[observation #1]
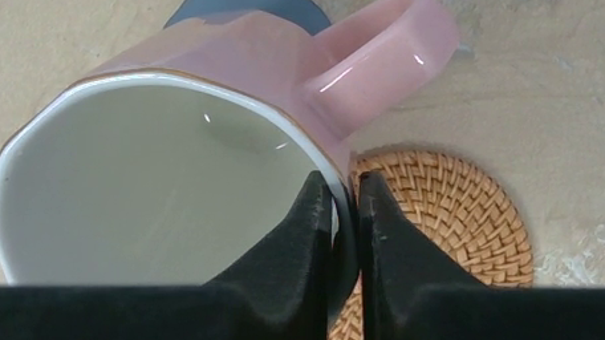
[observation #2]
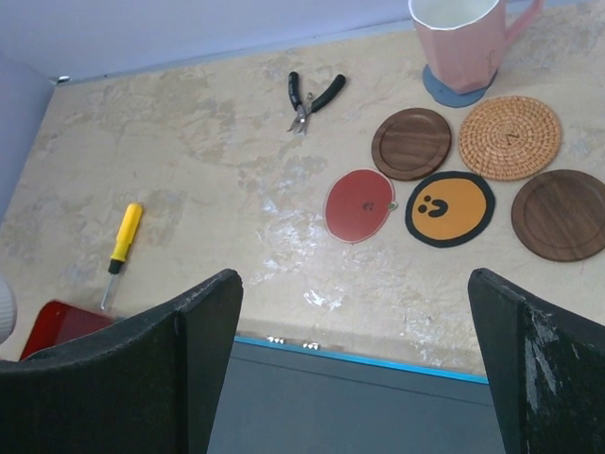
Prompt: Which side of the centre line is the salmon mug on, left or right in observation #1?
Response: Left

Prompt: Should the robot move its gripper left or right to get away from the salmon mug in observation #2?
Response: Left

